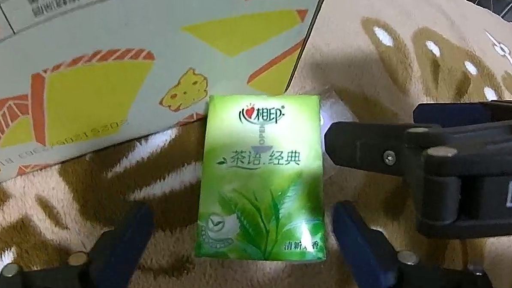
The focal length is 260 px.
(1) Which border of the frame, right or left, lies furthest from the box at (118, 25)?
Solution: Right.
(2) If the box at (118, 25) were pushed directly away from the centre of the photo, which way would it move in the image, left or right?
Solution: Left.
